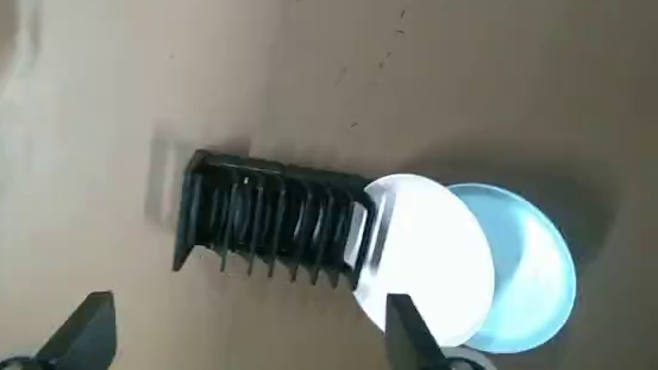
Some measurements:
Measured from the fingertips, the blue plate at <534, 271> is 441 millimeters away.
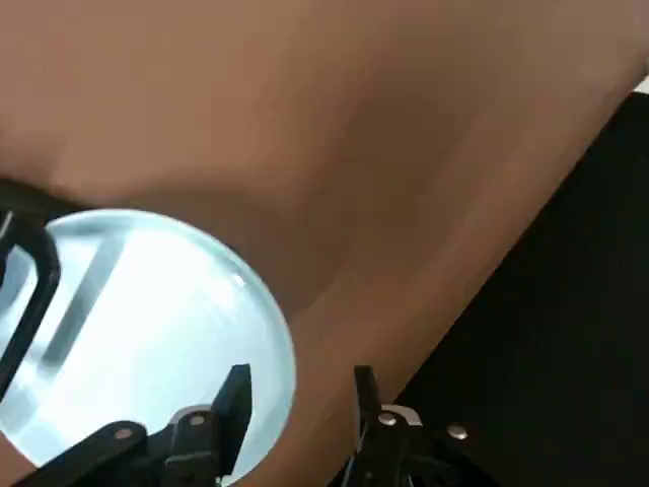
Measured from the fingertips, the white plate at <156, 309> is 104 millimeters away.
